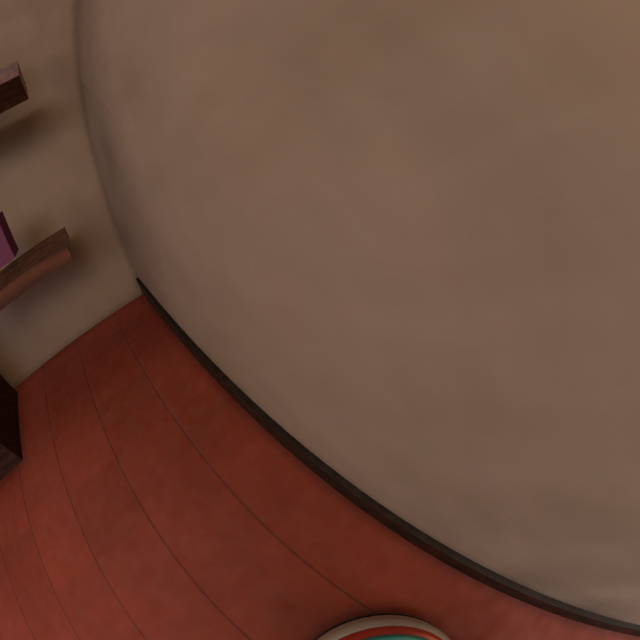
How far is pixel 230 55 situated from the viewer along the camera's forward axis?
19.0cm

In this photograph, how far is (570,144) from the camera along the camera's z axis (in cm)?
8.6

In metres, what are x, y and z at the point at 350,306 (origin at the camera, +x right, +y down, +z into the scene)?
(0.031, -0.014, 0.289)

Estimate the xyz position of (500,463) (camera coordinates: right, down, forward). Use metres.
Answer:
(0.203, 0.162, 0.246)

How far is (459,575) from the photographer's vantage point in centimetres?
50.4

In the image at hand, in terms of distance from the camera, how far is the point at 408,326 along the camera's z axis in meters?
0.247

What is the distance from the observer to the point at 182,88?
265mm

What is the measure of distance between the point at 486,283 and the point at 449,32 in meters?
0.166

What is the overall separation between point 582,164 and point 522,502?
14.81 inches

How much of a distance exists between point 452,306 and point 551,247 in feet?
0.299

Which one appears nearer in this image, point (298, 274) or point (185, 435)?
point (298, 274)

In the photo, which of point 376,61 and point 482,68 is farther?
point 376,61

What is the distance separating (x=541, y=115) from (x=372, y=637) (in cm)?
83.2

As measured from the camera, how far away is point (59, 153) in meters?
0.791

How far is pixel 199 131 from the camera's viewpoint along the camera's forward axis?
0.296 meters

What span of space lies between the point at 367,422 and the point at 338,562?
550 millimetres

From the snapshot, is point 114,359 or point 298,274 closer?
point 298,274

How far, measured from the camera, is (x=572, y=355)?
14.3 cm

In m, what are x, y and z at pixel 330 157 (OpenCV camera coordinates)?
(0.008, -0.130, 0.202)

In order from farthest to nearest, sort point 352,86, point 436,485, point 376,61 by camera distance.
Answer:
point 436,485
point 352,86
point 376,61

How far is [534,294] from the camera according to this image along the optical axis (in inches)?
5.85

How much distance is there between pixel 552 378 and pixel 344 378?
262 millimetres

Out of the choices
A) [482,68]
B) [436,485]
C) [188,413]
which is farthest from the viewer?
[188,413]
